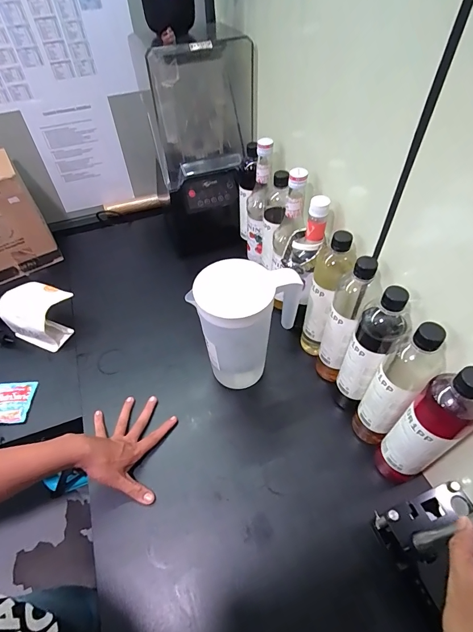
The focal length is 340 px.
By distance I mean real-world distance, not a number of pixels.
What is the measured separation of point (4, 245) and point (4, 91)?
0.355 m

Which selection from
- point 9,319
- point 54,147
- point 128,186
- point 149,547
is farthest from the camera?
point 128,186

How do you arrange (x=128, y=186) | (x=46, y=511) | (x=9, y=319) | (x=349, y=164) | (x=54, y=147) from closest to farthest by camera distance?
(x=349, y=164) → (x=9, y=319) → (x=54, y=147) → (x=128, y=186) → (x=46, y=511)

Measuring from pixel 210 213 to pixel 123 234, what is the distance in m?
0.294

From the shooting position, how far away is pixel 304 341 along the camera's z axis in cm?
74.4

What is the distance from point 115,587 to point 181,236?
751 millimetres

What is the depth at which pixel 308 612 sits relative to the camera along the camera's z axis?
0.460 m

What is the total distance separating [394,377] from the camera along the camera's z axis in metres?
0.519

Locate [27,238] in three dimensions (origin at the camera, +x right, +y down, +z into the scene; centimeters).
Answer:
(-52.5, -19.4, 84.6)

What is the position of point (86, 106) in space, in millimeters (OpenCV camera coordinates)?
(-396, -552, 893)

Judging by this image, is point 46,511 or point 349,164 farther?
point 46,511

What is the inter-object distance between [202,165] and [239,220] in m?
0.166

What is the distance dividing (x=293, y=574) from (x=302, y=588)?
19 millimetres

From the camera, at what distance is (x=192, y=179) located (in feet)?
2.739

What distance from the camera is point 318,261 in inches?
22.65

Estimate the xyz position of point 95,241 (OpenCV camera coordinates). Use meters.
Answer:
(-0.425, -0.226, 1.021)

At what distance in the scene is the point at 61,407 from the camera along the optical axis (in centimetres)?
65.4

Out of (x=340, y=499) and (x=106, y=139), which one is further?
(x=106, y=139)

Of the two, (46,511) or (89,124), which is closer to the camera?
(89,124)

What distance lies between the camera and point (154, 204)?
1.082m

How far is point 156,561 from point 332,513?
0.896 ft

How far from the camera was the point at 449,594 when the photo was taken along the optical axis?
304 mm

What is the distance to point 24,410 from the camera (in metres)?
0.653
